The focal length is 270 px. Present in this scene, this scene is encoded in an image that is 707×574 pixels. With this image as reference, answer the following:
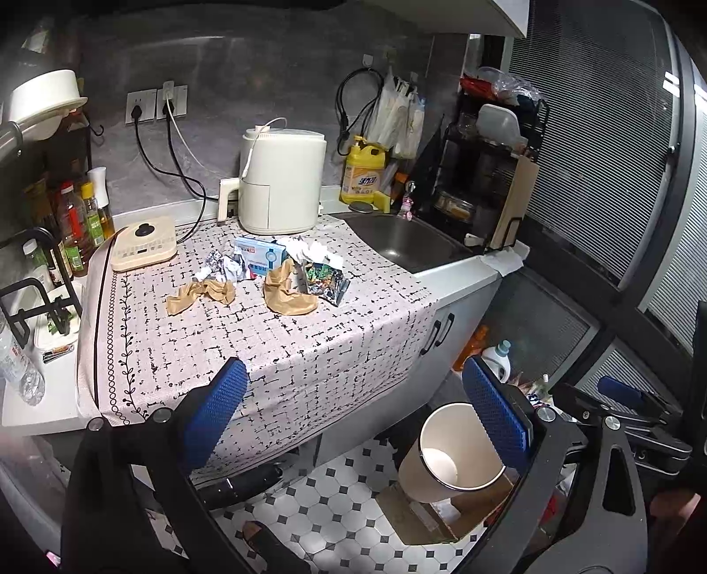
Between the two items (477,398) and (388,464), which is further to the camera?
(388,464)

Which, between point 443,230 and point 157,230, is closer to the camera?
point 157,230

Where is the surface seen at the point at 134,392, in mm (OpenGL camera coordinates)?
(-295, -147, -255)

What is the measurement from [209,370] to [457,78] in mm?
1138

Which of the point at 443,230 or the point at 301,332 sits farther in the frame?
the point at 443,230

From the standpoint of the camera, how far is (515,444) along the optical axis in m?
0.07

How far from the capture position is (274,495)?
2.753ft

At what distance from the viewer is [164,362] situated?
1.017ft

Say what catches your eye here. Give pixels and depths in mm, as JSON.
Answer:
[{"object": "tablecloth", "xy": [248, 345], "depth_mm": 376}]

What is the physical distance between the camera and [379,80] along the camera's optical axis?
76.8 cm

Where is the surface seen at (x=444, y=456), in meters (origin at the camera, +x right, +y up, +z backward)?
(0.277, -0.523, -0.666)

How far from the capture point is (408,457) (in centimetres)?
58.4

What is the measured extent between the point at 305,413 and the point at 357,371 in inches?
5.19

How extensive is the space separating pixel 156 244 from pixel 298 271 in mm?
345

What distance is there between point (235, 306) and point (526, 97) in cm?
93.4

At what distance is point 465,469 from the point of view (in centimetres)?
60.6

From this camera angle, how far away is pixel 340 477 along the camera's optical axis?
967 mm

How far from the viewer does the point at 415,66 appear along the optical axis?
795mm
